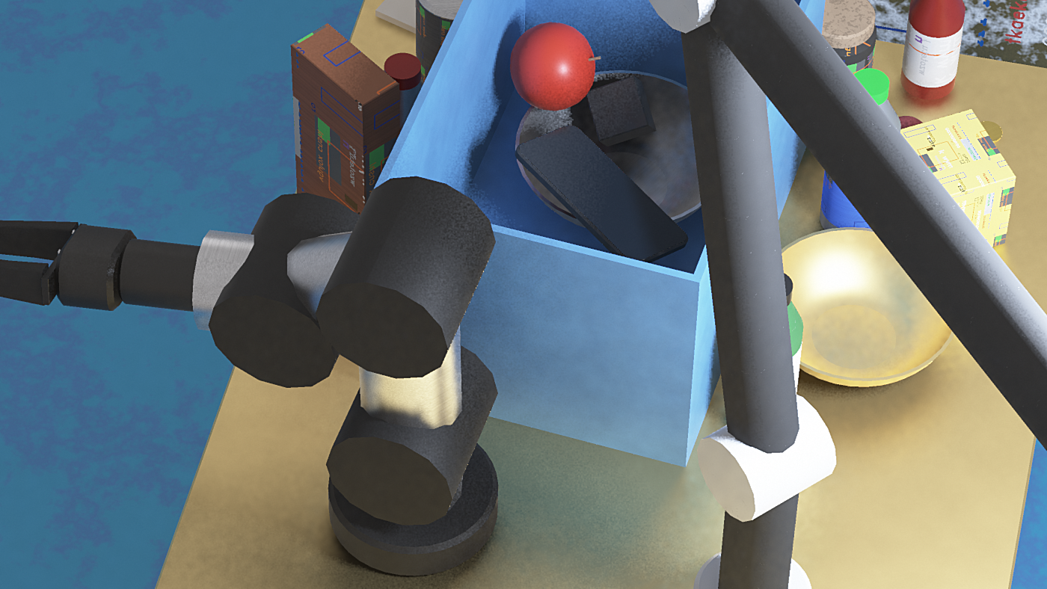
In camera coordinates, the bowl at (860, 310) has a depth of 10ft.
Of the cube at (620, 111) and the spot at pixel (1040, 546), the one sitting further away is the spot at pixel (1040, 546).
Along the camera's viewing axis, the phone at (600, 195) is 10ft out.
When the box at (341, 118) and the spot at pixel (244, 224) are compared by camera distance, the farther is the spot at pixel (244, 224).
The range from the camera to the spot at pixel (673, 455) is 10ft.
